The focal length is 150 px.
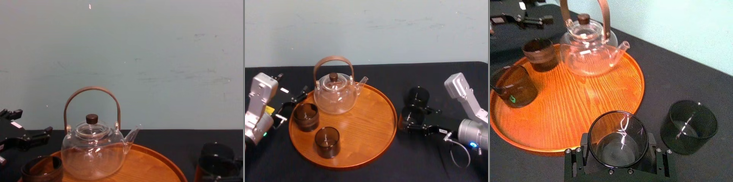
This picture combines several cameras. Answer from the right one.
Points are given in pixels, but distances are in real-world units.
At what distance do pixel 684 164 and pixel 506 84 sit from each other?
36.3cm

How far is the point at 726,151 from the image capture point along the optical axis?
0.762 ft

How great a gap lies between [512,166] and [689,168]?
267mm

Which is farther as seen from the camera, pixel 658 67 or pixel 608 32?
pixel 658 67

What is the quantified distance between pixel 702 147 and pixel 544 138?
0.855 ft

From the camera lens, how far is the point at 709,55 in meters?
0.37

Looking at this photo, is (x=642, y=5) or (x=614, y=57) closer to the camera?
(x=614, y=57)

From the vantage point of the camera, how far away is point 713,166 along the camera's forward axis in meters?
0.22

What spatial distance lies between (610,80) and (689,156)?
0.697 ft

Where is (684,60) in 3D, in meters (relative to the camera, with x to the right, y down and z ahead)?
(0.192, -0.087, 0.398)

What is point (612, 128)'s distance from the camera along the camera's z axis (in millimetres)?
200

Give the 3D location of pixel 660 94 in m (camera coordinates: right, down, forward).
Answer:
(0.102, 0.002, 0.319)

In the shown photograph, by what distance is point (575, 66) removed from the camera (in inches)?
13.17

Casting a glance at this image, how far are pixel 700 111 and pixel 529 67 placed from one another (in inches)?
15.94

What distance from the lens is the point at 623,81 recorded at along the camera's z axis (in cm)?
34.5

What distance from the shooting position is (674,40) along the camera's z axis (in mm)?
421

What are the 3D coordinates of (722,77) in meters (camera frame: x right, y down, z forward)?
(0.259, -0.038, 0.349)

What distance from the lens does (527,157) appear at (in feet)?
0.77

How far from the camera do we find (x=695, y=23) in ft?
1.18

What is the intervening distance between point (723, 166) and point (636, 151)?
0.14m

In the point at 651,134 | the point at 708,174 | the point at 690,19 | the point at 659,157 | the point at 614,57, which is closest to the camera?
the point at 659,157

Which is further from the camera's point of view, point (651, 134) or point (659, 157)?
point (651, 134)

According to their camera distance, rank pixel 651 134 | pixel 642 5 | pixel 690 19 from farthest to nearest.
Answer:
1. pixel 642 5
2. pixel 690 19
3. pixel 651 134
